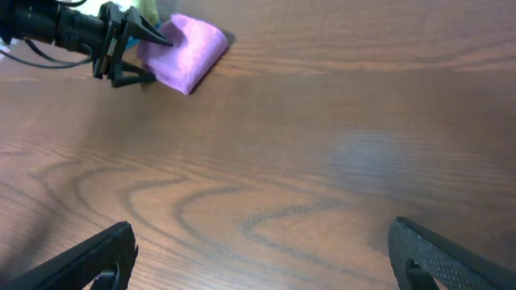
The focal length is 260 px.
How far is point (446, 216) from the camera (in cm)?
23.9
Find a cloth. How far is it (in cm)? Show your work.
Location: (180, 64)
Edge pixels: (156, 78), (203, 22)
Apparent size = √((203 - 156)² + (78 - 22)²) = 73 px
Actual size ≈ 12.5 cm
Distance = focal length × actual size / apparent size = 260 × 12.5 / 73 = 44.5 cm
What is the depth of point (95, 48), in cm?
37.7
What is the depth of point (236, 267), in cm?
27.5
